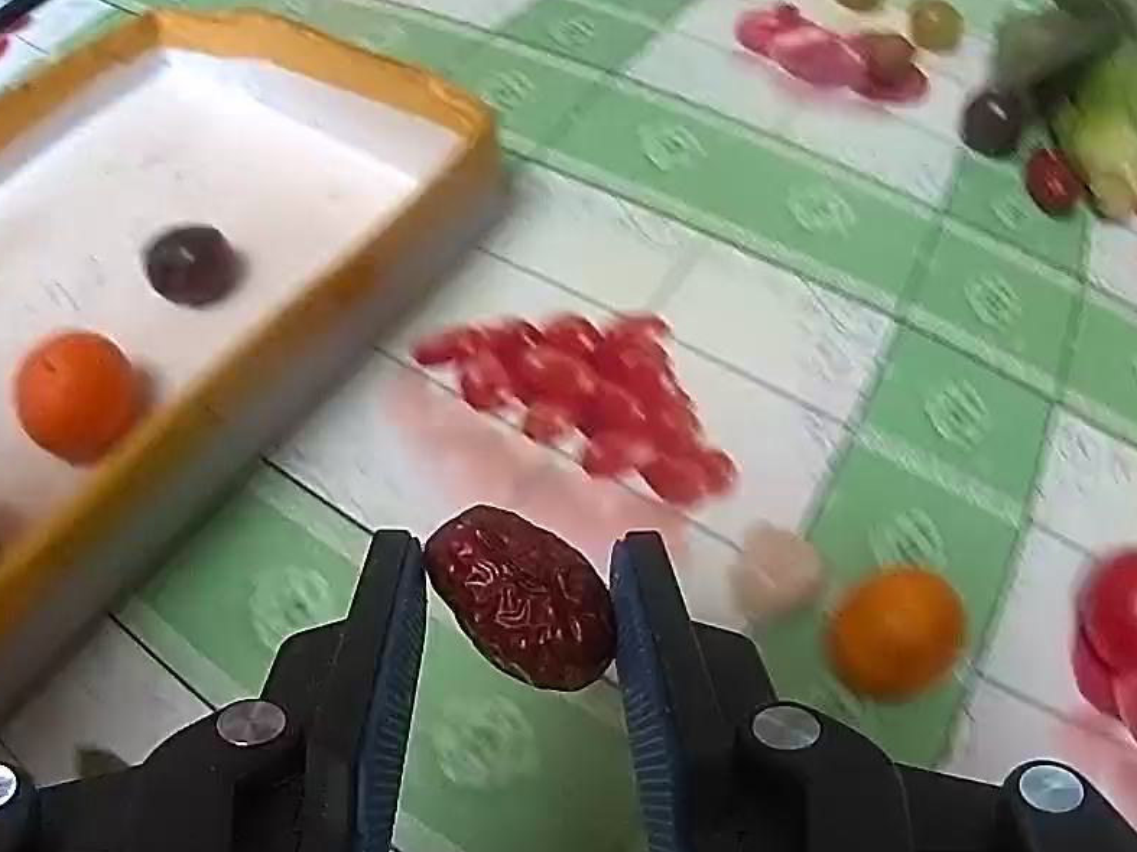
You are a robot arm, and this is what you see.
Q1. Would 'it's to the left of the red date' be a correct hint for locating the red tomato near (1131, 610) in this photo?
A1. no

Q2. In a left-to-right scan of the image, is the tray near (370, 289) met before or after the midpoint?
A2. before

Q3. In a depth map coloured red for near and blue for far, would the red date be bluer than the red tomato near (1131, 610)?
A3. no

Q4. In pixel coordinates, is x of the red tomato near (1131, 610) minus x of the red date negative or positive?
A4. positive

